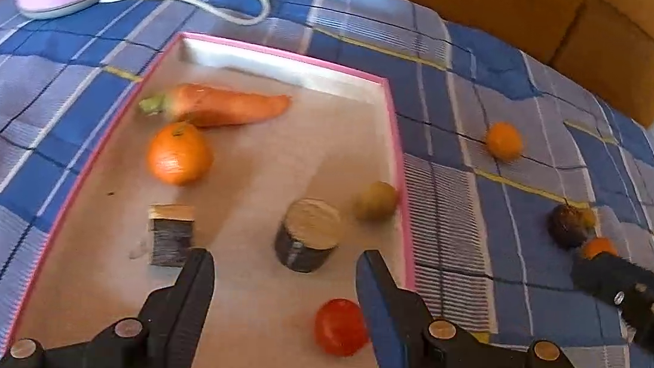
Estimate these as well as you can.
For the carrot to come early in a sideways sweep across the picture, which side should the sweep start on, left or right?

Left

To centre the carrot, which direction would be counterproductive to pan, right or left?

Right

